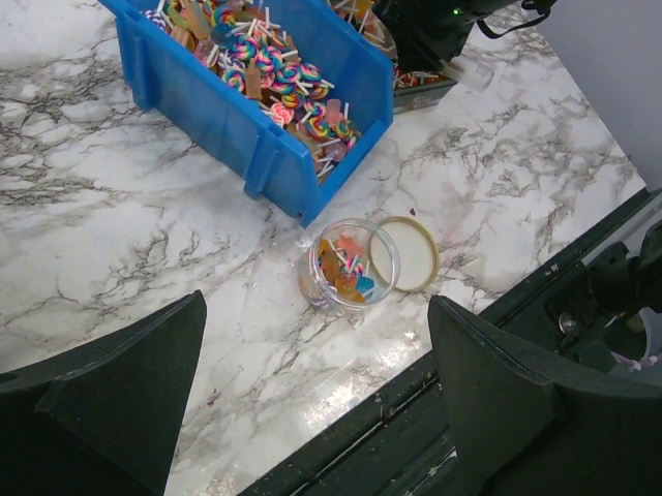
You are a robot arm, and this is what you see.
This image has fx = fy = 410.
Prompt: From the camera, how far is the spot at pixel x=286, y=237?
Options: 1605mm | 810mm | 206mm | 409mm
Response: 409mm

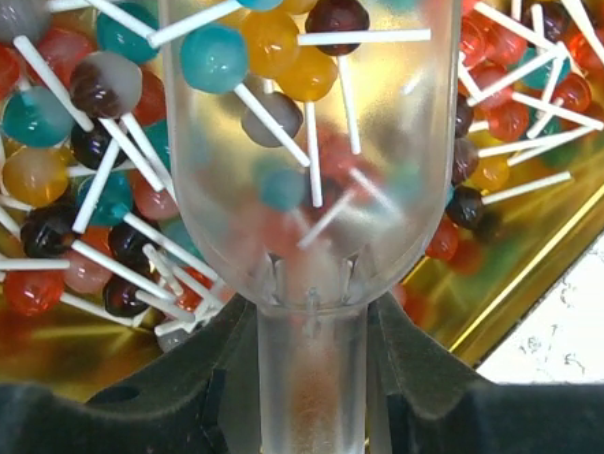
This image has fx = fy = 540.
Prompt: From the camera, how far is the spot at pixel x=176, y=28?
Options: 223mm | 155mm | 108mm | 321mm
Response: 108mm

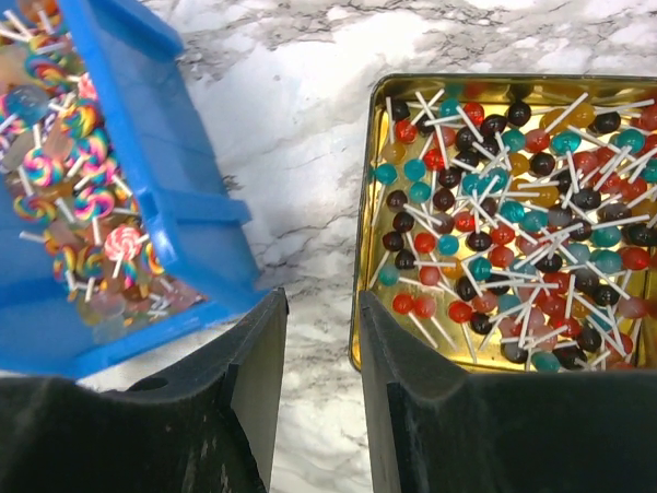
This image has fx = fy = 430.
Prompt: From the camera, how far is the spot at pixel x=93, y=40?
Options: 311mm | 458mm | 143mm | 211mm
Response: 211mm

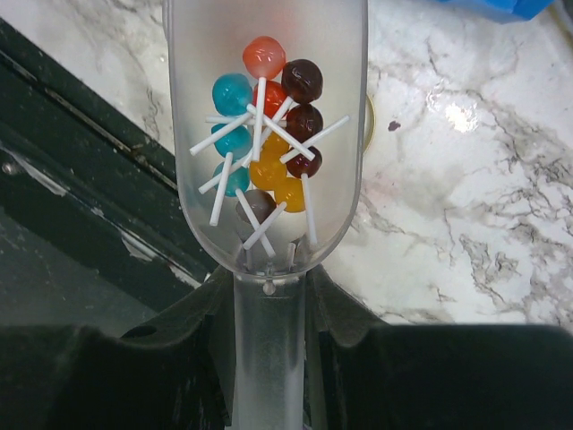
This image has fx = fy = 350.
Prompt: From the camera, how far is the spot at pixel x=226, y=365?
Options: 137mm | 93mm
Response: 93mm

